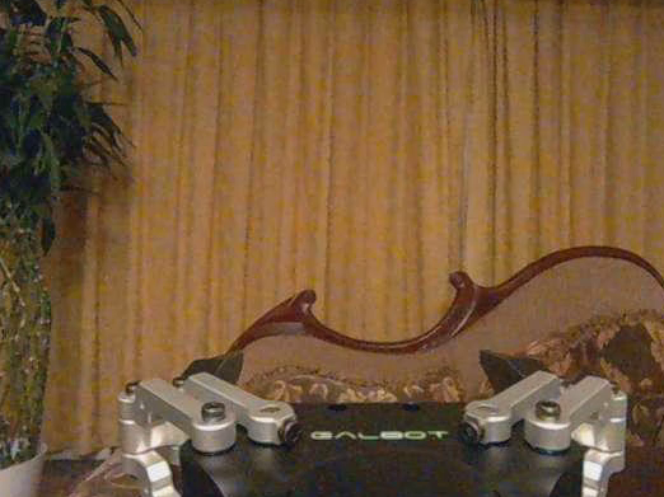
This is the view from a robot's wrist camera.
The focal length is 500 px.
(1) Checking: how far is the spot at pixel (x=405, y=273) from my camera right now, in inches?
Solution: 93.1 in
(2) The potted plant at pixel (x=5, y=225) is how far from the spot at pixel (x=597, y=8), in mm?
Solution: 2707 mm
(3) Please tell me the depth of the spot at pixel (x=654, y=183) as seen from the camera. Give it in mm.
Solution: 2372 mm
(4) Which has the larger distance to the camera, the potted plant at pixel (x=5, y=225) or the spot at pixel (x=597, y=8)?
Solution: the spot at pixel (x=597, y=8)
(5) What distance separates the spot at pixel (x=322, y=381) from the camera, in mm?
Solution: 1568 mm
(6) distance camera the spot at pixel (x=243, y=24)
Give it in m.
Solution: 2.342 m
